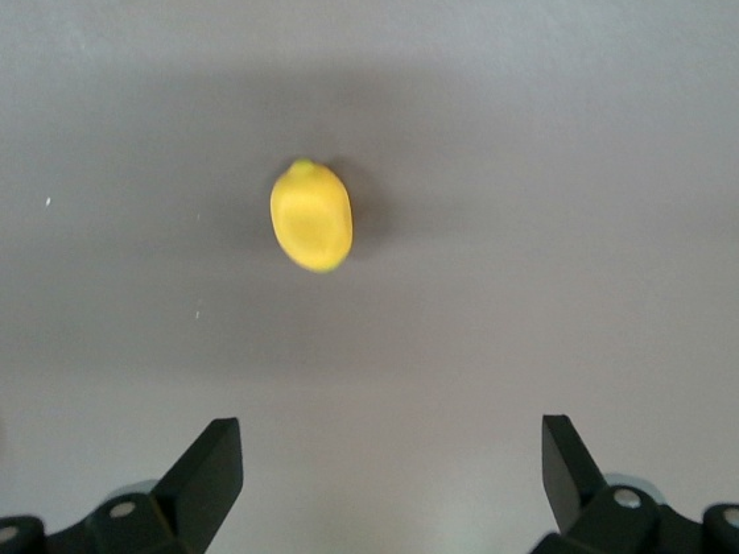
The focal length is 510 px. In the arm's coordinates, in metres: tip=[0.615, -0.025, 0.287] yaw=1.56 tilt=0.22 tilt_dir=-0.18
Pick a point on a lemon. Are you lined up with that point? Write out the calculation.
Lemon: at (309, 198)
Where the gripper would land: (422, 198)
Error right in the picture ≈ -0.084 m
Error up in the picture ≈ 0.013 m
Picture right, in the arm's axes = (cos(yaw), sin(yaw)) = (cos(1.56), sin(1.56)) = (0.011, 1.000)
Picture up, in the arm's axes = (-sin(yaw), cos(yaw)) = (-1.000, 0.011)
Move = error right × picture right + error up × picture up = -0.084 × (0.011, 1.000) + 0.013 × (-1.000, 0.011) = (-0.014, -0.084) m
Target = tip + move = (0.615, -0.025) + (-0.014, -0.084) = (0.601, -0.109) m
Distance to move = √((-0.014)² + (-0.084)²) = 0.085 m
Lined up (within 0.02 m)? 0.085 ≥ 0.02, so no
